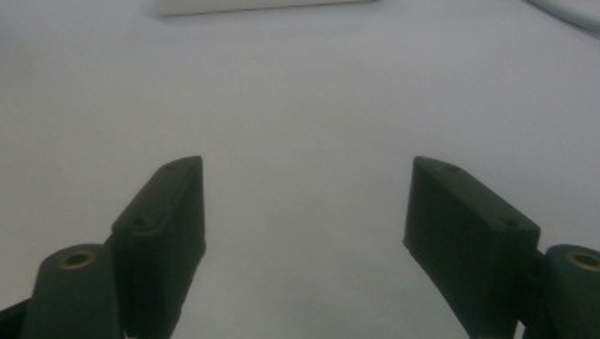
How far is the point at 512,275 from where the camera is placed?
7.4cm

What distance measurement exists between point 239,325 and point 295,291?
26 millimetres

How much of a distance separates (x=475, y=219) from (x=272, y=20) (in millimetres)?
223

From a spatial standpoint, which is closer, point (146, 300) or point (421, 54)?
point (146, 300)

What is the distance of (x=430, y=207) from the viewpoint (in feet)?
0.301

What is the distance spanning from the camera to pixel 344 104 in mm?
216

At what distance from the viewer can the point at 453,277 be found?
8.4 cm

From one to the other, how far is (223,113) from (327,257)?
101 mm

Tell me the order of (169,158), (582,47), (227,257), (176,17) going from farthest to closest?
(176,17), (582,47), (169,158), (227,257)

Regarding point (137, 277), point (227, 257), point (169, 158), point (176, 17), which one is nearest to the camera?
point (137, 277)

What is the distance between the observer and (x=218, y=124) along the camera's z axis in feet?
0.702

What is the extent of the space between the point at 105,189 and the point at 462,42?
220 mm

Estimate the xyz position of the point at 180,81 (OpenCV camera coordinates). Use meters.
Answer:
(-0.074, -0.054, 0.235)

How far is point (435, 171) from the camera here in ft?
0.308

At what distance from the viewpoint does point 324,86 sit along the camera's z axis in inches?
8.84

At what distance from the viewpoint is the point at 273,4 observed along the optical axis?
266 millimetres

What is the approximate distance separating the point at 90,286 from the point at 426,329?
0.129 meters

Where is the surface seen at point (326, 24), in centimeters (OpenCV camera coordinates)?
(1.7, -9.6, 25.6)

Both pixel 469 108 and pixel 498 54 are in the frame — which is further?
pixel 498 54

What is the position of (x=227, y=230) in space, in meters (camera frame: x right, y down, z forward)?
(-0.034, 0.028, 0.178)

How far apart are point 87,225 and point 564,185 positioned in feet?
0.731

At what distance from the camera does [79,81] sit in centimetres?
24.1

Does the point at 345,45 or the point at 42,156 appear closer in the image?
the point at 42,156
